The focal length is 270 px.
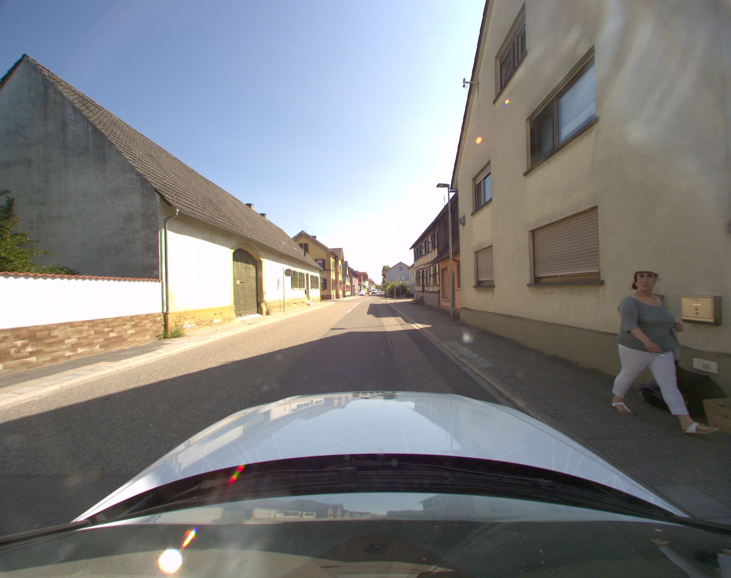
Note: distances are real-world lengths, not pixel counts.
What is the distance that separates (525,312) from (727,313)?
390cm

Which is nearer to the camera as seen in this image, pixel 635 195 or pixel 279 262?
pixel 635 195

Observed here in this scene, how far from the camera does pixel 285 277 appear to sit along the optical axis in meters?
21.9

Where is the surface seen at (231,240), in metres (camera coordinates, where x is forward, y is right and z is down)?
(13.62, -6.92, -2.28)

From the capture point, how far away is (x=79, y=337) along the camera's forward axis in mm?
6392

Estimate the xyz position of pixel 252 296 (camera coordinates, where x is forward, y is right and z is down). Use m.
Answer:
(16.67, -7.18, 0.55)

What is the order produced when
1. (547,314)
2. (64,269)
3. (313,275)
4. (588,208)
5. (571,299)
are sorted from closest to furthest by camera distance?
(588,208), (571,299), (547,314), (64,269), (313,275)

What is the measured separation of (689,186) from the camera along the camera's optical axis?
3.24m

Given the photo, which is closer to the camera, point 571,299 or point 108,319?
point 571,299

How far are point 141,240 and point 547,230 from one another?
465 inches

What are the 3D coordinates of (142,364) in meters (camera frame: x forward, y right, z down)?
(6.16, -5.13, 1.71)

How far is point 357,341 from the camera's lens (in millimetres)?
8212

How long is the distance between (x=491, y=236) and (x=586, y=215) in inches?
143

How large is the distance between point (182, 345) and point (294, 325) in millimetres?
4697

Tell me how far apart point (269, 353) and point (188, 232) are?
6.79 metres

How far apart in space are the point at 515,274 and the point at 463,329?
312cm

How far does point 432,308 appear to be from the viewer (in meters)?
19.7

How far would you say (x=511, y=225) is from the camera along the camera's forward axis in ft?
24.1

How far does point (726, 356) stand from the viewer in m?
2.89

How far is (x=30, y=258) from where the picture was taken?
7.10 m

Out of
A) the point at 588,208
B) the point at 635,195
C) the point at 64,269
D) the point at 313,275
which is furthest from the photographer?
the point at 313,275

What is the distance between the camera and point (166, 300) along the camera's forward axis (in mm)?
9102

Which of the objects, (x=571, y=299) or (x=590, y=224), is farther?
(x=571, y=299)
